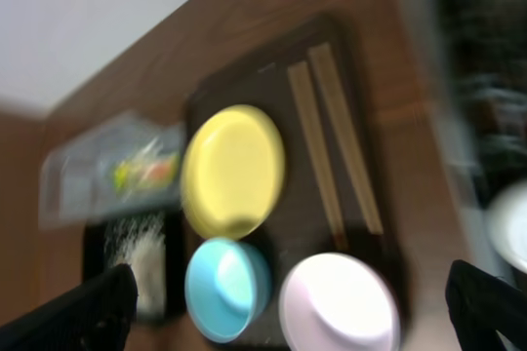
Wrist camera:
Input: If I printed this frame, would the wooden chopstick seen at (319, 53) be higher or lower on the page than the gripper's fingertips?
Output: higher
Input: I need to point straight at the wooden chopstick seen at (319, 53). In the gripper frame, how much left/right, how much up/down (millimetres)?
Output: 40 mm right; 45 mm up
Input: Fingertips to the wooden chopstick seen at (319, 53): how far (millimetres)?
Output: 352 mm
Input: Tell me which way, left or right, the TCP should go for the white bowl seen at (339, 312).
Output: right
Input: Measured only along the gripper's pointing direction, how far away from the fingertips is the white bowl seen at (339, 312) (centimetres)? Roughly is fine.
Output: 18 cm
